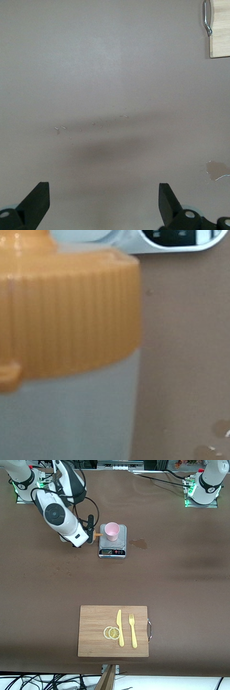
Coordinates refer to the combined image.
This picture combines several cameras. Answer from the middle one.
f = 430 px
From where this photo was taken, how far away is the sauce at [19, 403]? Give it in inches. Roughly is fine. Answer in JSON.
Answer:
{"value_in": 3}
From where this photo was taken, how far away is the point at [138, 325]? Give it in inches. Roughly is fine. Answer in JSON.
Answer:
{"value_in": 11}
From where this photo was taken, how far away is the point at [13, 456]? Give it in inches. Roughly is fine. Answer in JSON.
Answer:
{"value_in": 3}
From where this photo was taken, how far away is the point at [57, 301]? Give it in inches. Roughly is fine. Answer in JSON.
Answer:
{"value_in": 3}
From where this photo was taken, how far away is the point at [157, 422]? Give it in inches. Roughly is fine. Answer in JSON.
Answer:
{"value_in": 11}
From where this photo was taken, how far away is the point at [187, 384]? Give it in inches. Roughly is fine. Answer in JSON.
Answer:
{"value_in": 11}
